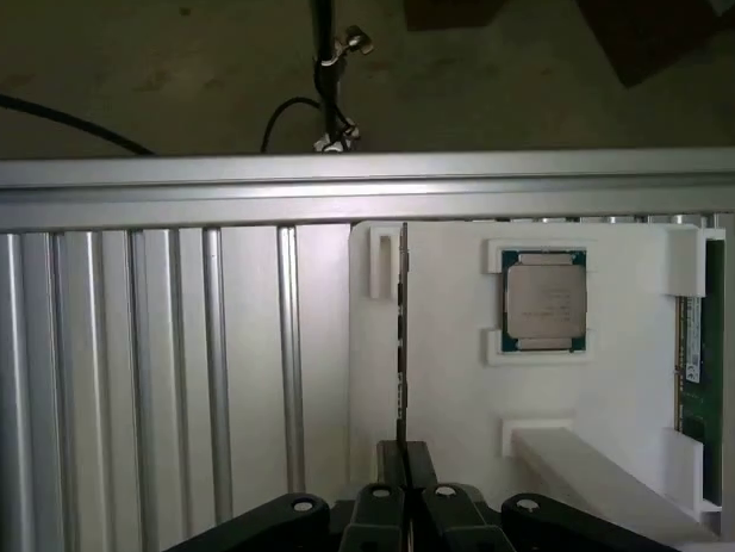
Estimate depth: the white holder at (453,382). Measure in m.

0.25 metres

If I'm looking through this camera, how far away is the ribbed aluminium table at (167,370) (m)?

0.25 metres

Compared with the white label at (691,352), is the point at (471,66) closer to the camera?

no

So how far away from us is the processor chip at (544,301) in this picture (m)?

0.24 metres

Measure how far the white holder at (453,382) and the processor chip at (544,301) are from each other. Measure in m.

0.06 metres

